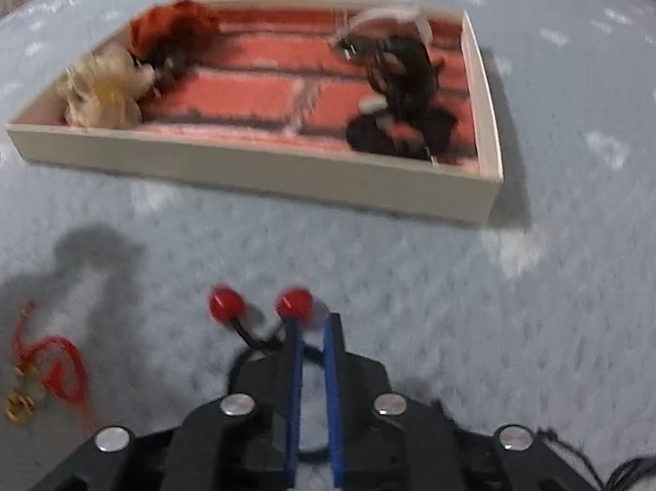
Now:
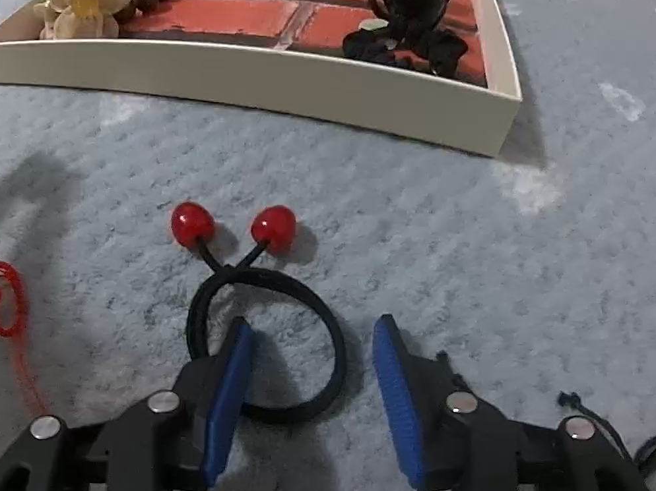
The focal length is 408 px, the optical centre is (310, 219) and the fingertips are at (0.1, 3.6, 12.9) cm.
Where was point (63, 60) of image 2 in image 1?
[93, 149]
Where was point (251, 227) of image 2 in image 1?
[275, 305]
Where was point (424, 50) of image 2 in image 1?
[419, 125]
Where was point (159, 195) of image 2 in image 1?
[194, 278]
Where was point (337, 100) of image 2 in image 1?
[342, 186]
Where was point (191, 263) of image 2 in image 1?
[226, 336]
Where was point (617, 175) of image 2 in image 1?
[599, 228]
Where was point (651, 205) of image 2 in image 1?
[630, 252]
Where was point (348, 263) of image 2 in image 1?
[357, 330]
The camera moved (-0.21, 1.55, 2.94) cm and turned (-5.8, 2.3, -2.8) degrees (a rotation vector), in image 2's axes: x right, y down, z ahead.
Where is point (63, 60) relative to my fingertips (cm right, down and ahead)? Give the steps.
Match in image 1: (93, 149)
Lens distortion: too large to triangulate
Estimated depth ≈ 18.5 cm
Right of the camera ≈ -13.9 cm
Down from the camera ≈ -8.9 cm
From the fingertips = (right, down, depth) - fingertips = (-13.9, -8.9, 18.5) - (0.1, 3.6, 12.9) = (-14.0, -12.5, 5.6) cm
Would closing now pinch that exact spot? no
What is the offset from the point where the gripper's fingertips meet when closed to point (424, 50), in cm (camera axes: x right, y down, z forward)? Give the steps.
Match in image 1: (419, 125)
Lens distortion: too large to triangulate
Estimated depth ≈ 21.0 cm
Right of the camera ≈ 6.4 cm
Down from the camera ≈ -9.6 cm
From the fingertips = (right, down, depth) - fingertips = (6.4, -9.6, 21.0) - (0.1, 3.6, 12.9) = (6.3, -13.2, 8.1) cm
Would closing now pinch that exact spot? no
